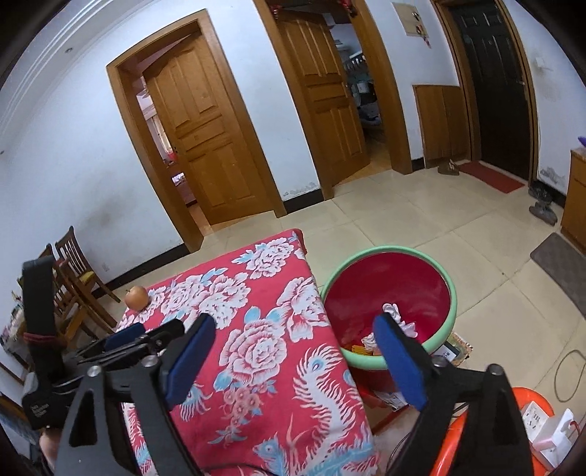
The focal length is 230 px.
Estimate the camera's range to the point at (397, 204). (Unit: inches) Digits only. 61.0
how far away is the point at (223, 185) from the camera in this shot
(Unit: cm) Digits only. 205.9
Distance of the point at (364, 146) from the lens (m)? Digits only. 2.317
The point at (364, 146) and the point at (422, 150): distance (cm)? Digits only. 70.8
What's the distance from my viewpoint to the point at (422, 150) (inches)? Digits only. 71.9
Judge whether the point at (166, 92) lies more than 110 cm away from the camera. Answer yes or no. Yes.
